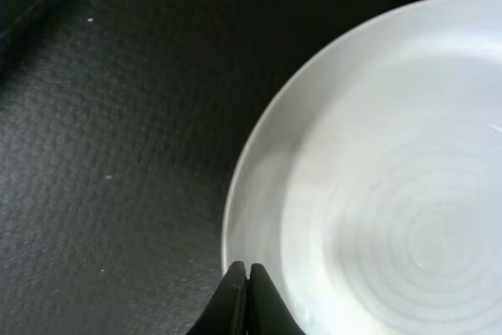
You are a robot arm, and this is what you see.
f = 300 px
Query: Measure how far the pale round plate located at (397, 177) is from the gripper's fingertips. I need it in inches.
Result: About 3in straight-line.
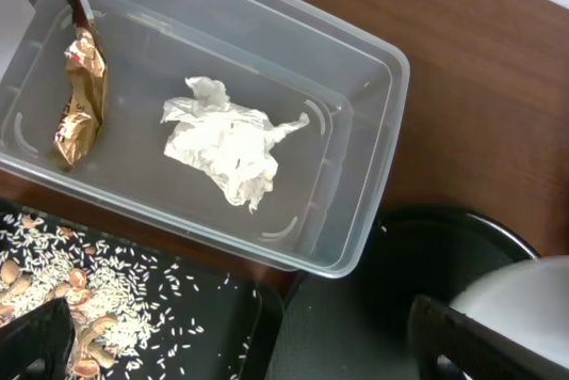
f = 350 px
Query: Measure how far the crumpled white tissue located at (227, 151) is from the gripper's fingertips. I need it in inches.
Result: About 8in straight-line.
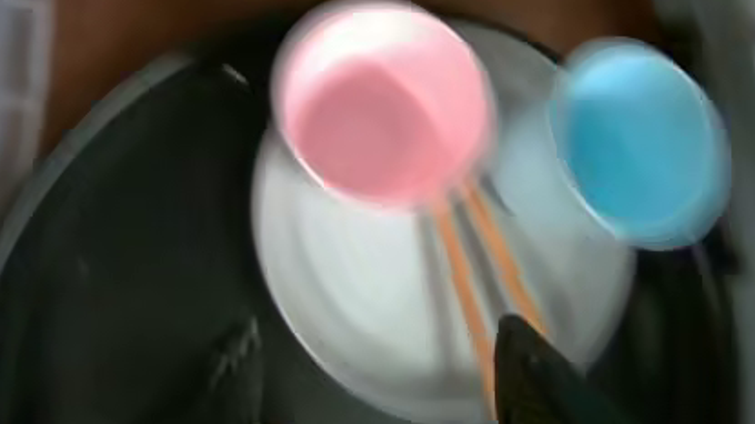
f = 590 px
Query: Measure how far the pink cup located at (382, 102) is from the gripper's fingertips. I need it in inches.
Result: About 6in straight-line.
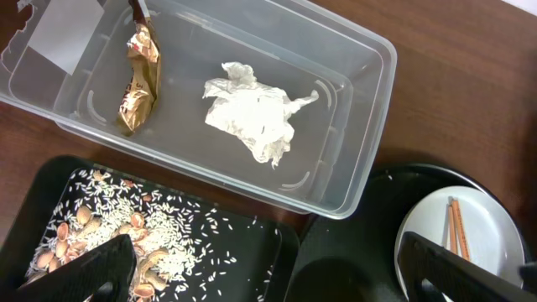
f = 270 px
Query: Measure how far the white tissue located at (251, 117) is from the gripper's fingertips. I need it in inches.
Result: About 9in straight-line.
